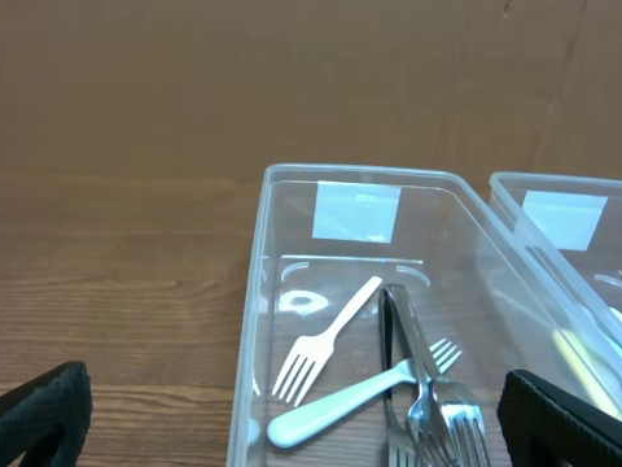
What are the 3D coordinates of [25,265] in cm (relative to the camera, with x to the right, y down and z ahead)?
(-27.5, 3.1, 39.4)

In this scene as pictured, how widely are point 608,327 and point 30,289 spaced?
0.430 metres

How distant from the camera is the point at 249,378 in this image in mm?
183

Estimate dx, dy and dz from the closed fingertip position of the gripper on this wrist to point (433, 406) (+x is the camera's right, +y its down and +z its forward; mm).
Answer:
(83, 77, 177)

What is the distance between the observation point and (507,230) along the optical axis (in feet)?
1.037

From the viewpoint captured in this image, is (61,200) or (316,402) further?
(61,200)

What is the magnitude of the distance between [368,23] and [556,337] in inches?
16.50

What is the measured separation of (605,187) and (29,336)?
1.744 ft

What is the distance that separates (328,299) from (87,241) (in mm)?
263

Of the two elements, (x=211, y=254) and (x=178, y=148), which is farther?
(x=178, y=148)

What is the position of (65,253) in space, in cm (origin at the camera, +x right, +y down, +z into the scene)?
(-24.8, 2.0, 41.6)

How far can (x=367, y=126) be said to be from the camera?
1.914ft

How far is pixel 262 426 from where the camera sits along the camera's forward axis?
0.880 ft

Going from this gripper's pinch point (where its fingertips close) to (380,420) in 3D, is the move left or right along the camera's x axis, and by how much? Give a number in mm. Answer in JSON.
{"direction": "right", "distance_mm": 50}

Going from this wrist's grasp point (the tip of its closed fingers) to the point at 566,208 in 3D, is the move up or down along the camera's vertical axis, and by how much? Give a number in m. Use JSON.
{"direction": "up", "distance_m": 0.059}

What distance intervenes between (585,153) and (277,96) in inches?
17.87

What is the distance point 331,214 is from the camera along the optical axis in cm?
41.6

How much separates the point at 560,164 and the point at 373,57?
1.072ft

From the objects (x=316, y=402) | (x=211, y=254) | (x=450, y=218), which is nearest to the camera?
(x=316, y=402)

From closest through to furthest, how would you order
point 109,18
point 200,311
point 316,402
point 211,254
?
point 316,402 → point 200,311 → point 211,254 → point 109,18

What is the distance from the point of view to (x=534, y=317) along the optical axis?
0.273 meters

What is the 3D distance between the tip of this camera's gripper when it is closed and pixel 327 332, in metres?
0.236

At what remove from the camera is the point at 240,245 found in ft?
1.482

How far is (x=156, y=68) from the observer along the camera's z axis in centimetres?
52.5

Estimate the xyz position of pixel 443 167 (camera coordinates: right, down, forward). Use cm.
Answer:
(19.4, -9.6, 62.2)

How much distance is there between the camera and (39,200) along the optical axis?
508mm

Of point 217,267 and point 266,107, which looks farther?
point 266,107
